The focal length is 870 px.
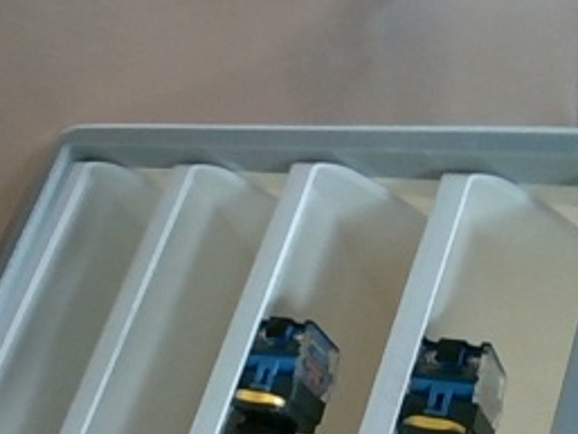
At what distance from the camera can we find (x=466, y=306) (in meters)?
0.35

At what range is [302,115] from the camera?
70.3cm

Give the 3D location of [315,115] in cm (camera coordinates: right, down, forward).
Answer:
(2.0, -8.0, 72.2)

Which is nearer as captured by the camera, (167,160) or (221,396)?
(221,396)

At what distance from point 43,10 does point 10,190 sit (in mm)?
94

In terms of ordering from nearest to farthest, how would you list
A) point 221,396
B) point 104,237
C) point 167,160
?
point 221,396
point 167,160
point 104,237

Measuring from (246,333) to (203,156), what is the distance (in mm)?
105

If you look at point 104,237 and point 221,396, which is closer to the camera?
point 221,396

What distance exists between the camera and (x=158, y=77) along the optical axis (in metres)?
0.54

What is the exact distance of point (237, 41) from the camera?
0.61 meters

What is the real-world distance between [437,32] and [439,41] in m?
0.01

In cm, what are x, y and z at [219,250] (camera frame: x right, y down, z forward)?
(-3.5, 1.7, 43.5)

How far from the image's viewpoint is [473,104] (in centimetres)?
106.6

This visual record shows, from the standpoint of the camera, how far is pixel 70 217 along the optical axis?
444 millimetres

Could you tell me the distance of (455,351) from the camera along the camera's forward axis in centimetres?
33.1

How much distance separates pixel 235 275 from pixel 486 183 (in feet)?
0.43

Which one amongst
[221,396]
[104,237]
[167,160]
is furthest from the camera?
[104,237]

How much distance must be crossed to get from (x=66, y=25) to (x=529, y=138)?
24.9cm

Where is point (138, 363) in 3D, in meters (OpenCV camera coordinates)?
(-0.069, 0.067, 0.392)

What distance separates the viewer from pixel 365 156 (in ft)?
1.25

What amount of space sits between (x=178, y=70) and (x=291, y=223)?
0.22 m

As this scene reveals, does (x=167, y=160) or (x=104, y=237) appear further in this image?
(x=104, y=237)

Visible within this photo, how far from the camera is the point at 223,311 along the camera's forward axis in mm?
413
